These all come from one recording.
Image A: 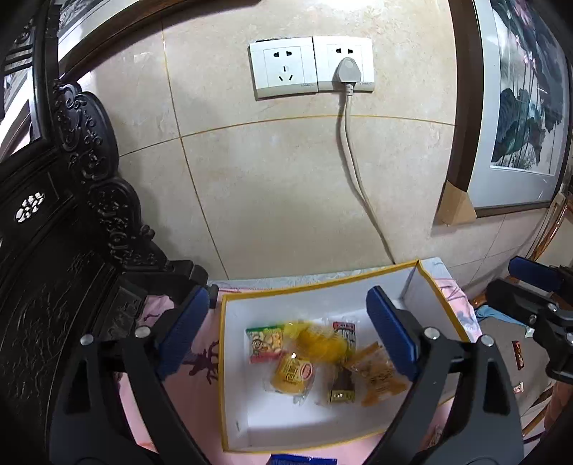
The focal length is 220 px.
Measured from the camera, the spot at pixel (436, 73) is 227 millimetres away.
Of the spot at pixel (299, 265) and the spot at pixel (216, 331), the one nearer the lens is the spot at pixel (216, 331).
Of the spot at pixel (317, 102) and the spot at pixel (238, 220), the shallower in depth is the spot at pixel (317, 102).
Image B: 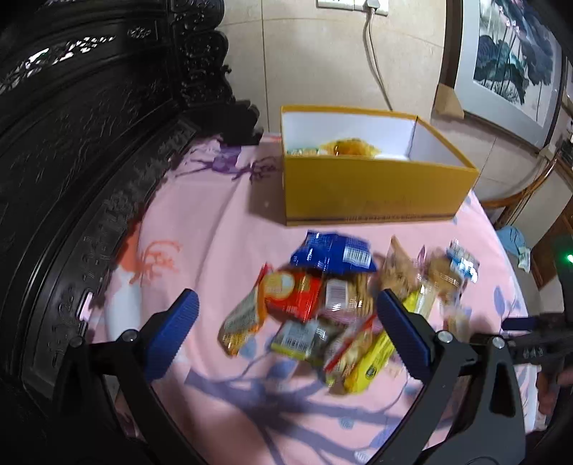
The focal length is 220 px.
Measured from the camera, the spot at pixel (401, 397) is 164 millimetres away.
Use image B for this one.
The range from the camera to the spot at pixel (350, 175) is 266 millimetres.
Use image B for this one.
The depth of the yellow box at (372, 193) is 288 millimetres.
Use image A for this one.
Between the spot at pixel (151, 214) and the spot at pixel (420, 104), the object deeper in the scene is the spot at pixel (151, 214).
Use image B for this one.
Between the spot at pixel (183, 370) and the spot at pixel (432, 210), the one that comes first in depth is the spot at pixel (183, 370).
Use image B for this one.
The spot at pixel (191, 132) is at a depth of 460 millimetres.
